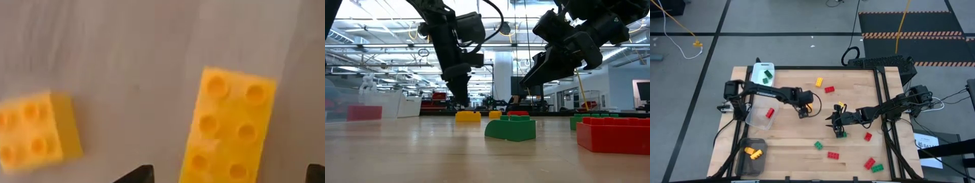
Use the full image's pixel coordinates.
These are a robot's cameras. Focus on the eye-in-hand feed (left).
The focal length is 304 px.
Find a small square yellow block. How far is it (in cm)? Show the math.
Pixel: (34, 131)
Edge pixels: (27, 96), (43, 166)
Size in the image = sqrt((43 - 27)^2 + (166 - 96)^2) = 72 px
Physical size ≈ 3.7 cm
Distance = focal length * physical size / size in the image = 304 * 3.7 / 72 = 15.6 cm
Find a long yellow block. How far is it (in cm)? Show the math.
Pixel: (228, 146)
Edge pixels: (187, 139), (260, 155)
Size in the image = sqrt((260 - 187)^2 + (155 - 139)^2) = 75 px
Physical size ≈ 3.4 cm
Distance = focal length * physical size / size in the image = 304 * 3.4 / 75 = 13.8 cm
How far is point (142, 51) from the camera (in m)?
0.164
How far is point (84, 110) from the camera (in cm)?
16.8
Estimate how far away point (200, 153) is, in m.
0.140
